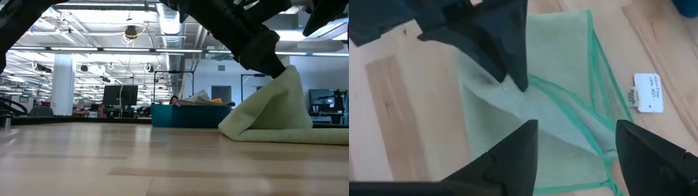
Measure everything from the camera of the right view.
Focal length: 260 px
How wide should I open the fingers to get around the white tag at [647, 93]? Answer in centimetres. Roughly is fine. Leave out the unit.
4
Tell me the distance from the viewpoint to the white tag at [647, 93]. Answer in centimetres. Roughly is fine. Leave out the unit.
32
